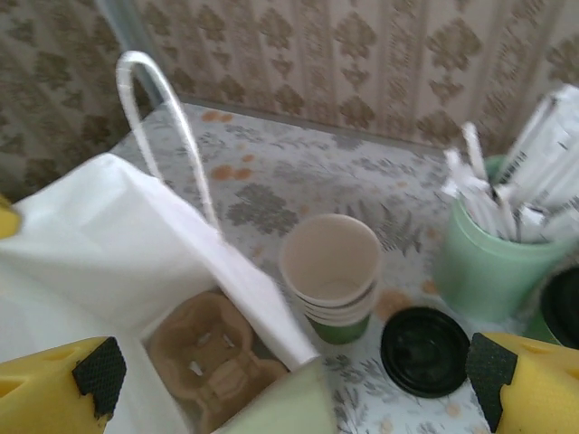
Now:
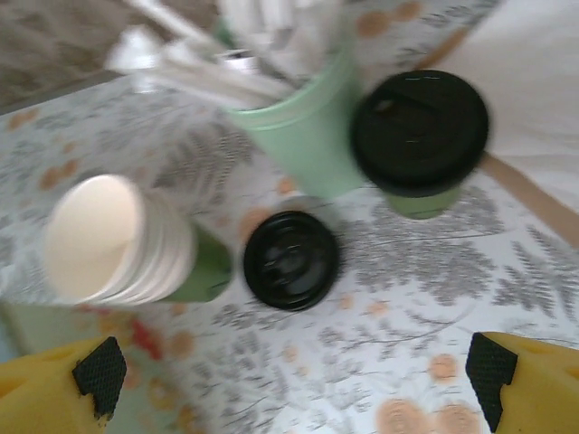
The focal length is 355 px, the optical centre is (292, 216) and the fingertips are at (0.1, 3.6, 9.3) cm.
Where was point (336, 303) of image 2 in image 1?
[444, 406]
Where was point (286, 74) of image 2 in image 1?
[543, 234]
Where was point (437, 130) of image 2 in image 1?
out of view
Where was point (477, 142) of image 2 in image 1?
out of view
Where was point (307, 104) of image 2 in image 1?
[527, 254]
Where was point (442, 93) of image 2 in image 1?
out of view
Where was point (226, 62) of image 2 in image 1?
[527, 211]
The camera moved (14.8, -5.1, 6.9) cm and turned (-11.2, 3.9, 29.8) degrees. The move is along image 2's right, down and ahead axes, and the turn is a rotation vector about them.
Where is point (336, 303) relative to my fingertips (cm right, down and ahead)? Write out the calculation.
In image 1: (444, 406)
Lens distortion: small
Without the rotation = (444, 406) rotated by (11.2, -3.9, -29.8) degrees = (460, 240)
Shift in x = 460 - 336 = 124 px
Pixels from centre = 460 - 292 = 168 px
Depth = (focal length * move right - pixels from centre * move ahead) / shift = (355 * 14.8 - 168 * 6.9) / 124 = (5254 - 1159.2) / 124 = 4094.8 / 124 = 33.0 cm
Right of the camera = (x - centre x) * depth / focal length = (336 - 292) * 33.0 / 355 = 4.1 cm
Down from the camera = (y - centre y) * depth / focal length = (303 - 216) * 33.0 / 355 = 8.1 cm
From the fingertips = (right, down, depth) - fingertips = (4.1, 8.1, 33.0) - (0.1, 3.6, 9.3) = (4.0, 4.5, 23.7) cm
Would the fingertips close on that exact spot? no
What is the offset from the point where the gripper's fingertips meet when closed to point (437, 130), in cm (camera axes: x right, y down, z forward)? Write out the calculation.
In image 1: out of view, so can't triangulate
Depth by eye: about 21.0 cm
Right of the camera = (x - centre x) * depth / focal length = (437 - 292) * 21.0 / 355 = 8.6 cm
Down from the camera = (y - centre y) * depth / focal length = (130 - 216) * 21.0 / 355 = -5.1 cm
From the fingertips = (right, down, depth) - fingertips = (8.6, -5.1, 21.0) - (0.1, 3.6, 9.3) = (8.5, -8.7, 11.7) cm
Would the fingertips close on that exact spot? no
